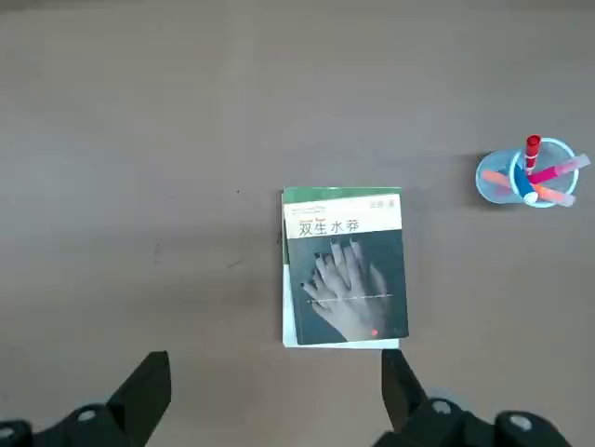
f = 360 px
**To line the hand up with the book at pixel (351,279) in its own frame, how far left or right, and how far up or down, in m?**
0.084 m right, 0.067 m down

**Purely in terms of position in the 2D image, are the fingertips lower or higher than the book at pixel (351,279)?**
lower

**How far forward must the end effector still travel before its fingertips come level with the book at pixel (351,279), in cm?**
36.2 cm

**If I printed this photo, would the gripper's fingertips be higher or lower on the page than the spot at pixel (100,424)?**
higher

